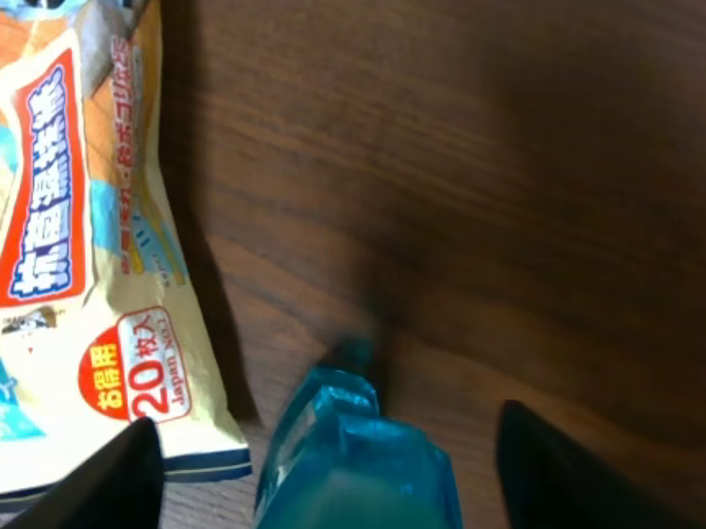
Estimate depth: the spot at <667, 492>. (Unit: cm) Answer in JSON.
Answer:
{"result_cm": 22.4}
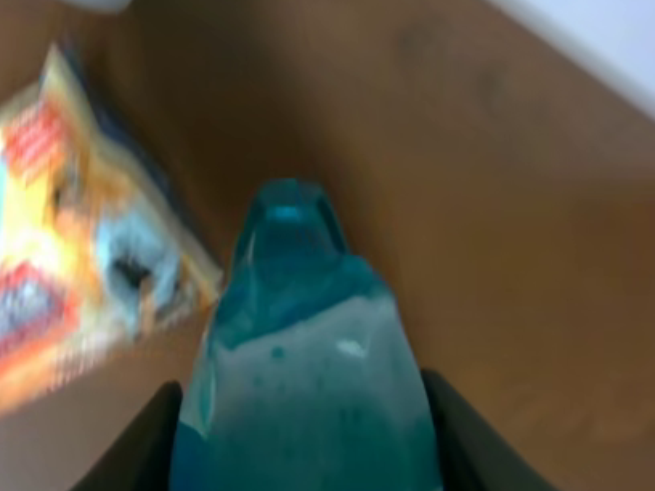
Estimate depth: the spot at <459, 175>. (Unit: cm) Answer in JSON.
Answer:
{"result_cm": 41.3}
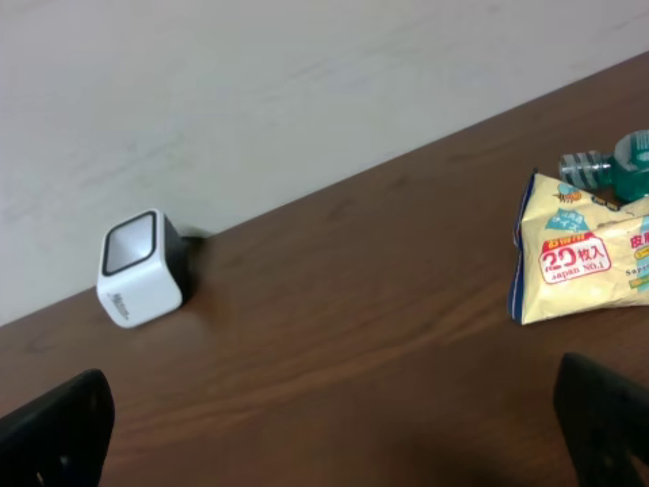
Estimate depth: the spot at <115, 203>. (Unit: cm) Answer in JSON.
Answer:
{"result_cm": 59.5}
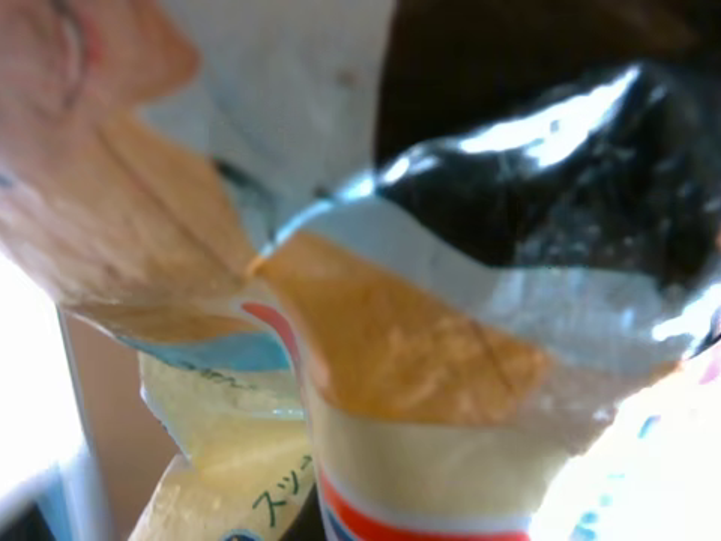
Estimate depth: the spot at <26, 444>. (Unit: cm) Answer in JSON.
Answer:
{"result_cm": 66.7}
